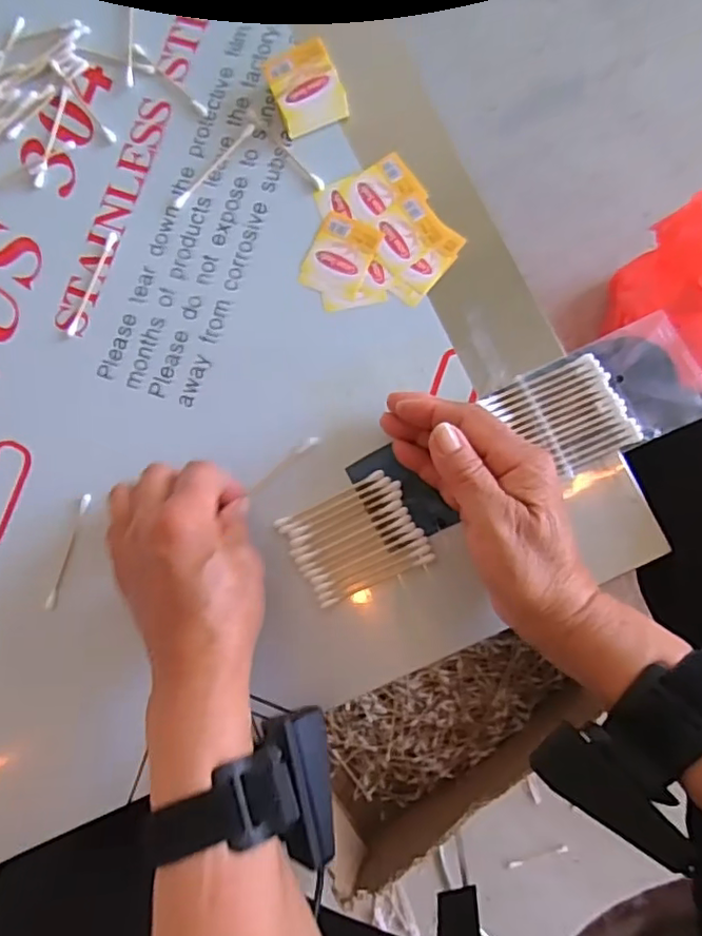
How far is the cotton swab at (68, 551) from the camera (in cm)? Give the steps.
Opposite edges: (88, 493), (47, 610)
Actual size: about 7.6 cm
Size in the image = sqrt((88 - 47)^2 + (610 - 493)^2) = 124 px
Focal length: about 620 px
Distance from the camera = focal length * actual size / size in the image = 620 * 7.6 / 124 = 38.0 cm
